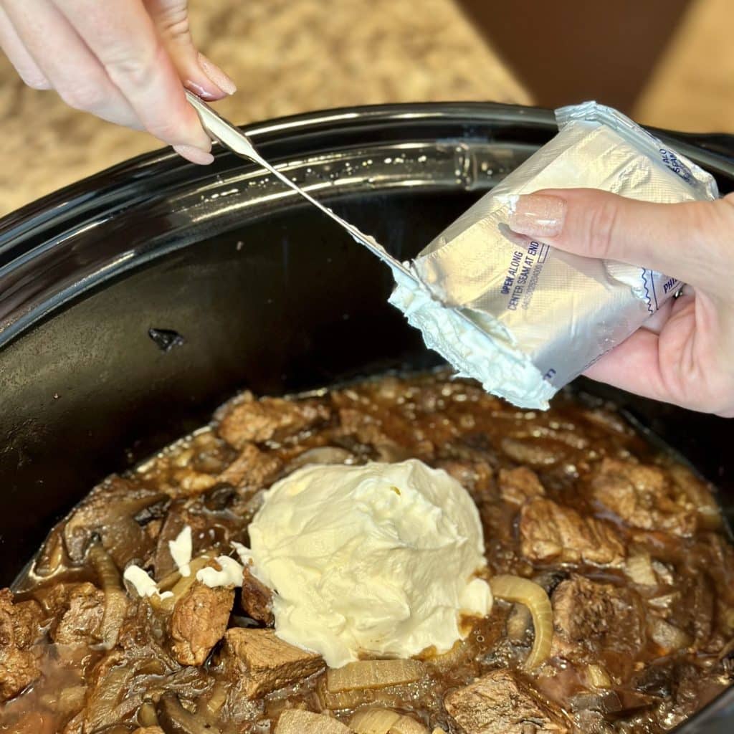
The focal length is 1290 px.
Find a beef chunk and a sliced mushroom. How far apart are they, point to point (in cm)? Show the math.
Beef chunk: at (269, 419), depth ~ 49.9 cm
Sliced mushroom: at (112, 521), depth ~ 46.6 cm
Offset across the image ~ 6.5 cm
Depth offset = 49.9 - 46.6 = 3.3 cm
Distance = sqrt(offset across the image**2 + depth offset**2) = sqrt(6.5**2 + 3.3**2) = 7.3 cm
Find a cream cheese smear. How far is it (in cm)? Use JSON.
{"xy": [370, 558], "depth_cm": 43.4}
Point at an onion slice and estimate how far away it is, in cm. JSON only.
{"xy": [110, 595], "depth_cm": 44.3}
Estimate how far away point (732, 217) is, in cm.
37.6
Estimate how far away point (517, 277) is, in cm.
37.7
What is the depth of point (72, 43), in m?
0.35
